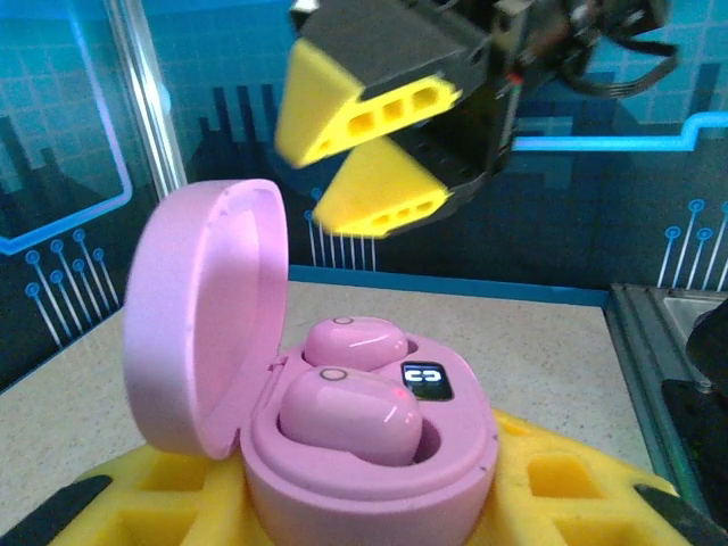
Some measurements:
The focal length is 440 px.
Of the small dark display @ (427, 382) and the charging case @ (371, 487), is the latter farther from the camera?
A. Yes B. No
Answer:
B
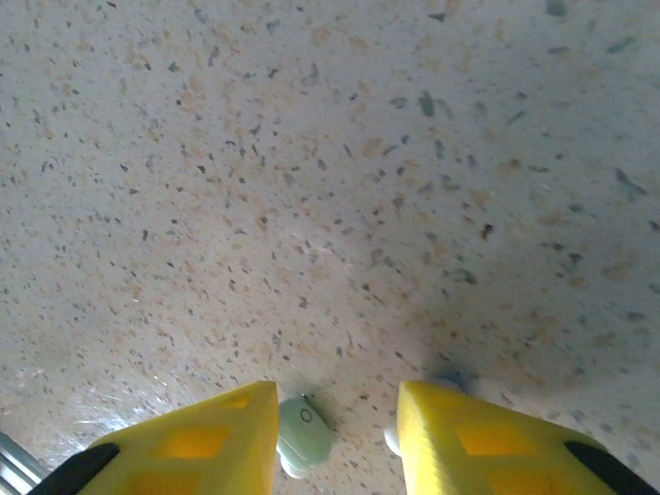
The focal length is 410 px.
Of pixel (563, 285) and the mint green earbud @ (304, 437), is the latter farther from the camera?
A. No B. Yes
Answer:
B
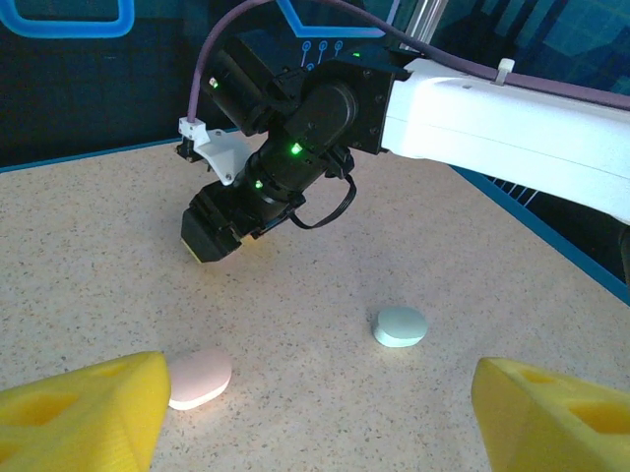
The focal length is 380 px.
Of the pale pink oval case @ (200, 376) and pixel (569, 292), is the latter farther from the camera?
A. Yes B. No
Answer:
A
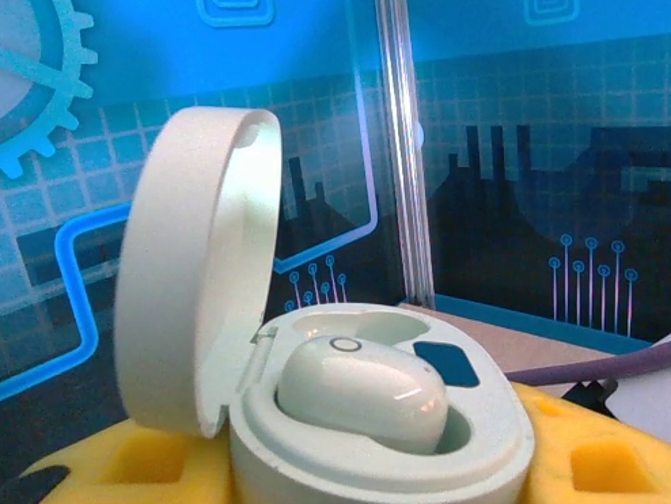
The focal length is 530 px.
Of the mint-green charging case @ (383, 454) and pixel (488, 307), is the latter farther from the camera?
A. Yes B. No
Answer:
A
